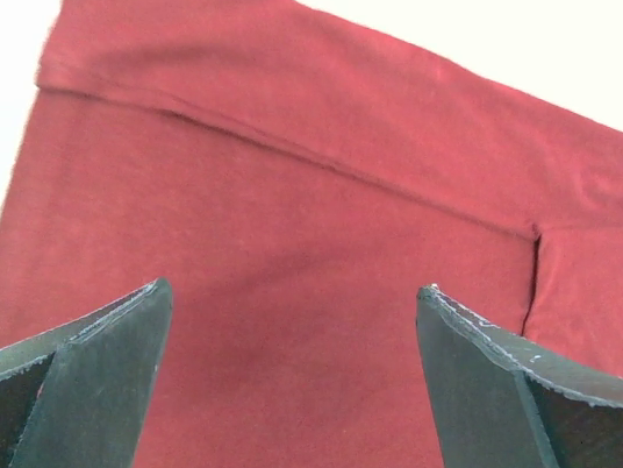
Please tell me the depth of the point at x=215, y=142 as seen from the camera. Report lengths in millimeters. About 292 mm from the camera.
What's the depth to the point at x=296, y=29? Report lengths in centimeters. It's about 31.1 cm away.
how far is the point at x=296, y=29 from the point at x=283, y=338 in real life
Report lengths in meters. Roughly 0.207 m in a straight line.
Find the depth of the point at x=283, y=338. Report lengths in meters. Its depth is about 0.294 m.
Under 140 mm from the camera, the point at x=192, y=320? No.
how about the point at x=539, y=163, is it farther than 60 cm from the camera No.
